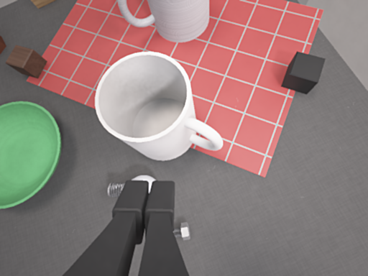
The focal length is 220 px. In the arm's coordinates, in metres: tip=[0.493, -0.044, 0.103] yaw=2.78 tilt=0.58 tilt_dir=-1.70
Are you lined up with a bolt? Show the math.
Bolt: at (182, 231)
Spot straight below the gripper: (188, 196)
Gap right in the picture ~ -0.004 m
Gap up in the picture ~ -0.037 m
Picture right, in the arm's axes = (cos(yaw), sin(yaw)) = (cos(2.78), sin(2.78)) = (-0.935, 0.354)
Picture up, in the arm's axes = (-sin(yaw), cos(yaw)) = (-0.354, -0.935)
Move = gap right * picture right + gap up * picture up = -0.004 * (-0.935, 0.354) + (-0.037) * (-0.354, -0.935) = (0.017, 0.033) m
Target = tip + move = (0.493, -0.044) + (0.017, 0.033) = (0.510, -0.011) m
Length of the move = sqrt(0.017**2 + 0.033**2) = 0.037 m
Lined up (within 0.02 m)? 0.037 >= 0.02, so no
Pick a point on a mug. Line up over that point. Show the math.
Mug: at (151, 107)
Spot straight below the gripper: (188, 196)
Gap right in the picture ~ -0.049 m
Gap up in the picture ~ 0.111 m
Picture right, in the arm's axes = (cos(yaw), sin(yaw)) = (cos(2.78), sin(2.78)) = (-0.935, 0.354)
Picture up, in the arm's axes = (-sin(yaw), cos(yaw)) = (-0.354, -0.935)
Move = gap right * picture right + gap up * picture up = -0.049 * (-0.935, 0.354) + 0.111 * (-0.354, -0.935) = (0.007, -0.121) m
Target = tip + move = (0.493, -0.044) + (0.007, -0.121) = (0.500, -0.165) m
Length of the move = sqrt(0.007**2 + (-0.121)**2) = 0.121 m
Lined up before moving (within 0.02 m)? 0.121 >= 0.02, so no
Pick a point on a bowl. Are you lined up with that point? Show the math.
Bowl: at (26, 151)
Spot straight below the gripper: (188, 196)
Gap right in the picture ~ -0.218 m
Gap up in the picture ~ 0.053 m
Picture right, in the arm's axes = (cos(yaw), sin(yaw)) = (cos(2.78), sin(2.78)) = (-0.935, 0.354)
Picture up, in the arm's axes = (-sin(yaw), cos(yaw)) = (-0.354, -0.935)
Move = gap right * picture right + gap up * picture up = -0.218 * (-0.935, 0.354) + 0.053 * (-0.354, -0.935) = (0.185, -0.127) m
Target = tip + move = (0.493, -0.044) + (0.185, -0.127) = (0.678, -0.171) m
Length of the move = sqrt(0.185**2 + (-0.127)**2) = 0.224 m
Lined up (within 0.02 m)? 0.224 >= 0.02, so no
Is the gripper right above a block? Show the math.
Block: at (303, 72)
Spot straight below the gripper: (188, 196)
Gap right in the picture ~ 0.131 m
Gap up in the picture ~ 0.137 m
Picture right, in the arm's axes = (cos(yaw), sin(yaw)) = (cos(2.78), sin(2.78)) = (-0.935, 0.354)
Picture up, in the arm's axes = (-sin(yaw), cos(yaw)) = (-0.354, -0.935)
Move = gap right * picture right + gap up * picture up = 0.131 * (-0.935, 0.354) + 0.137 * (-0.354, -0.935) = (-0.171, -0.082) m
Target = tip + move = (0.493, -0.044) + (-0.171, -0.082) = (0.322, -0.126) m
Length of the move = sqrt((-0.171)**2 + (-0.082)**2) = 0.190 m
Lined up (within 0.02 m)? 0.190 >= 0.02, so no
